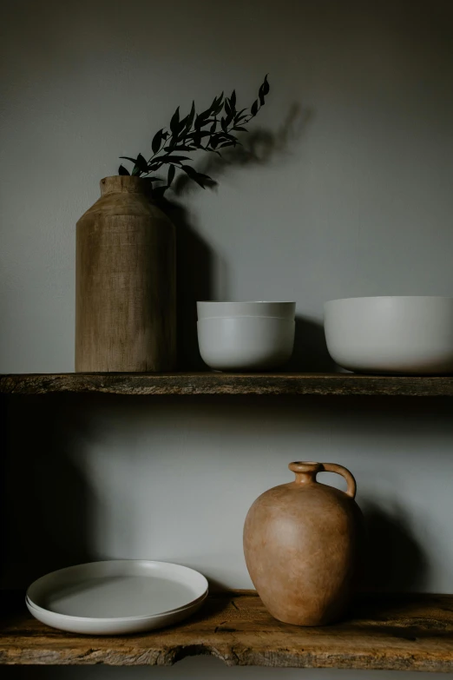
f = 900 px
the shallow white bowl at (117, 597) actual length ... 23.4 cm
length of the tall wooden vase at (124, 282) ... 24.8 cm
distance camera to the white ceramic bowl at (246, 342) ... 111.5 cm
